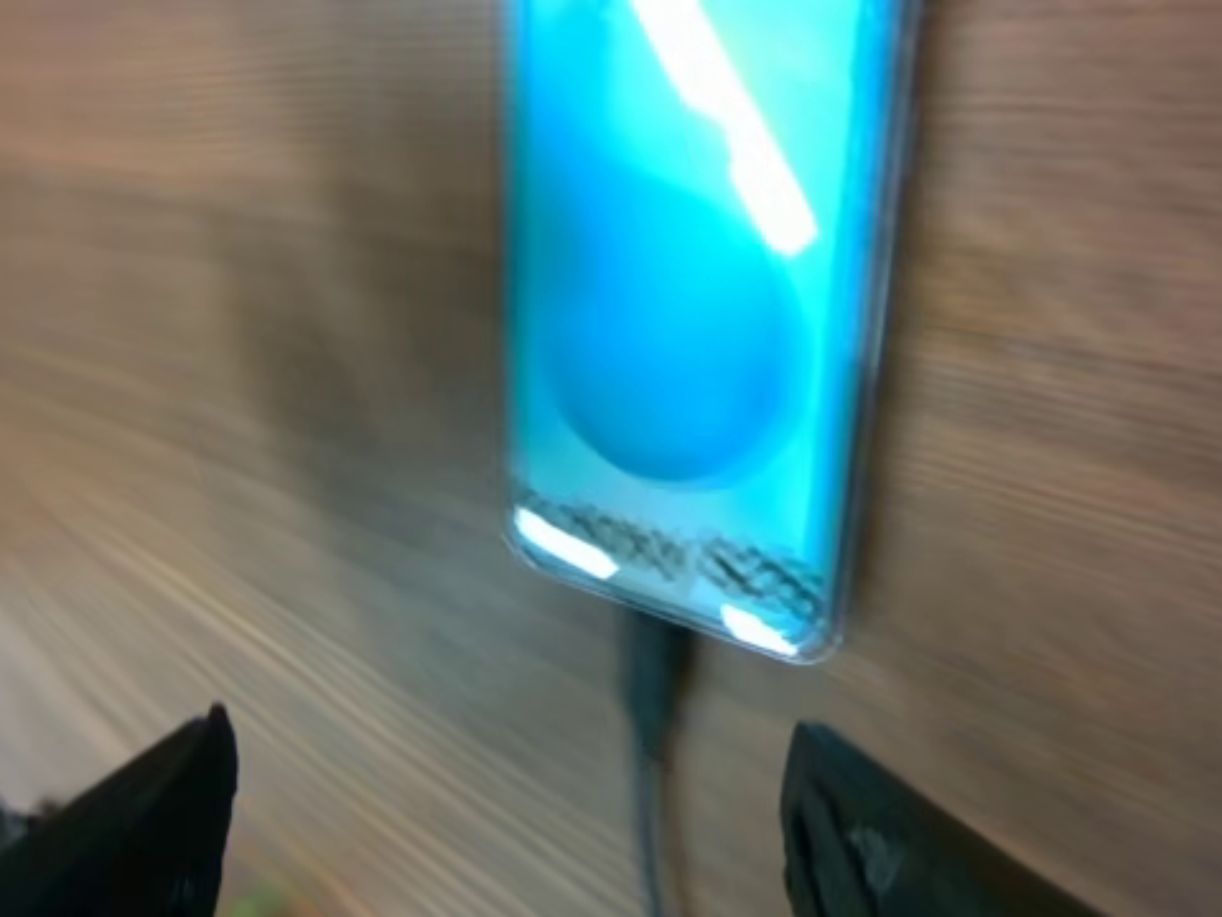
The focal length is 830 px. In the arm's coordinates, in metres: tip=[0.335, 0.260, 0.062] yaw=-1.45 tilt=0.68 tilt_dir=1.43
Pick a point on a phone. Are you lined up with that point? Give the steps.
Phone: pixel (706, 113)
Spot straight below the gripper: (736, 583)
Gap right in the picture ≈ -0.011 m
Gap up in the picture ≈ 0.077 m
Picture right, in the arm's axes = (cos(yaw), sin(yaw)) = (cos(-1.45), sin(-1.45)) = (0.121, -0.993)
Picture up, in the arm's axes = (-sin(yaw), cos(yaw)) = (0.993, 0.121)
Move = gap right * picture right + gap up * picture up = -0.011 * (0.121, -0.993) + 0.077 * (0.993, 0.121) = (0.075, 0.020) m
Goal = tip + move = (0.335, 0.260) + (0.075, 0.020) = (0.410, 0.280) m
Length of the move = sqrt(0.075^2 + 0.020^2) = 0.078 m
Lined up (within 0.02 m)? 0.078 >= 0.02, so no
